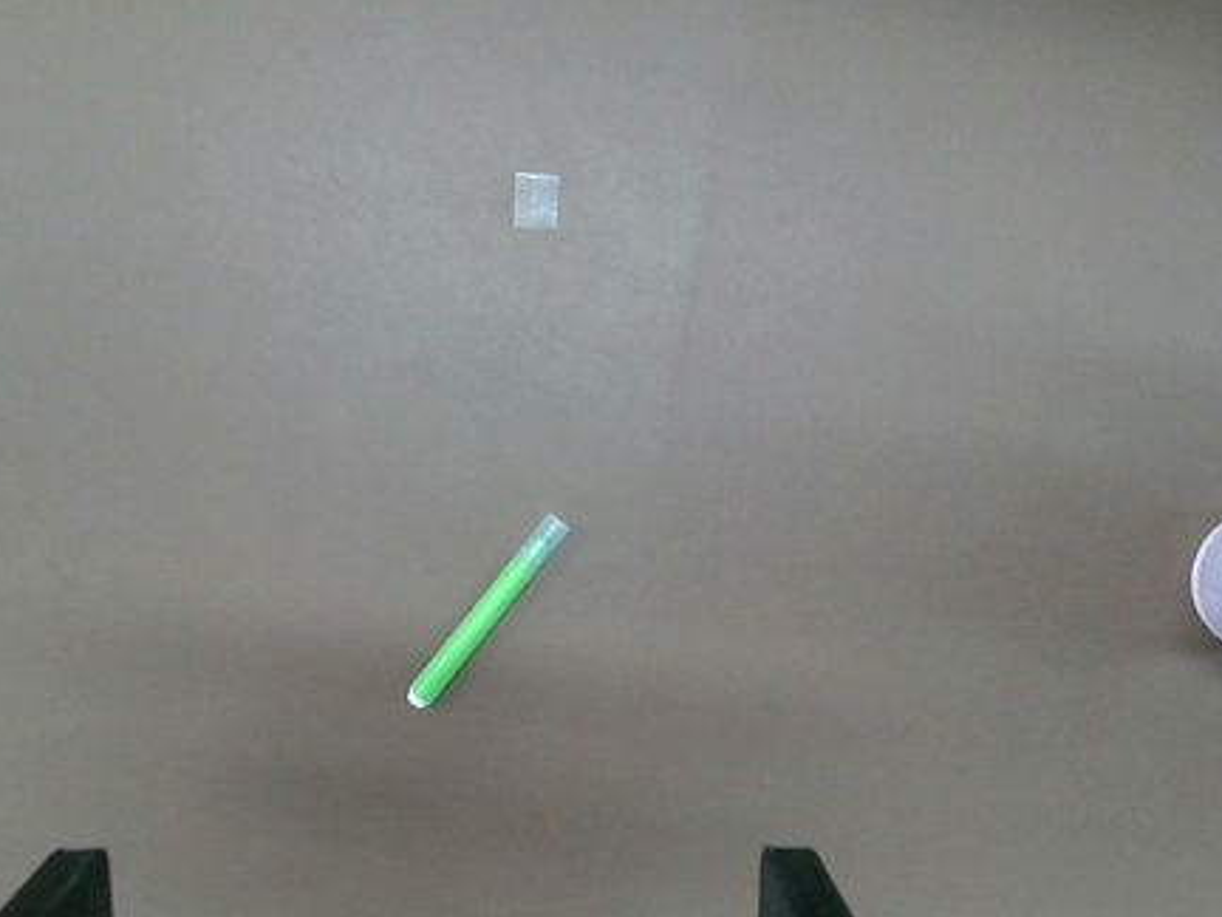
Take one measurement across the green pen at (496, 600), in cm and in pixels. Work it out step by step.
Real size ≈ 13.1 cm
Edges: (413, 705), (559, 521)
Size in pixels = √((559 − 413)² + (705 − 521)²) = 235 px
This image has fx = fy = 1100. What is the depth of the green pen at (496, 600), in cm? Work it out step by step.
Distance = focal length × real size ÷ size in pixels = 1100 × 13.1 ÷ 235 = 61.3 cm
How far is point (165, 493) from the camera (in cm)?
61.2
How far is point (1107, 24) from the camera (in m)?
0.599
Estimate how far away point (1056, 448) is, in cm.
61.4
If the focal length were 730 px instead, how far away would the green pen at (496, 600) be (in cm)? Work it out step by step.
Distance = focal length × real size ÷ size in pixels = 730 × 13.1 ÷ 235 = 40.7 cm
